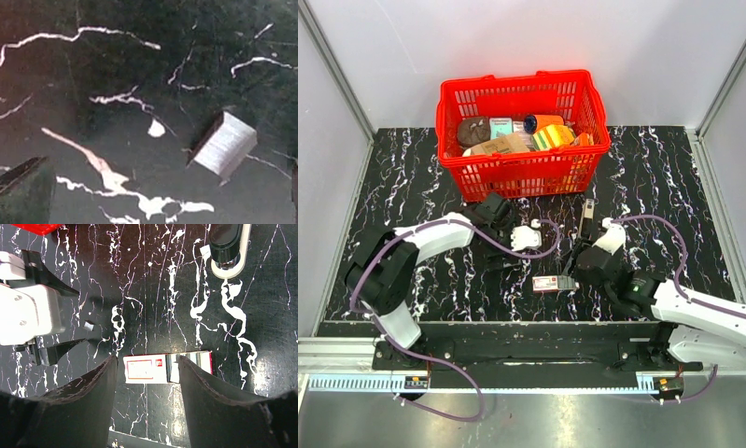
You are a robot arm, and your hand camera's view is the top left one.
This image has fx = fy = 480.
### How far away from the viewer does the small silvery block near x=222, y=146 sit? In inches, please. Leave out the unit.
6.1

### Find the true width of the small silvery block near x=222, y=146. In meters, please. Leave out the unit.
0.017

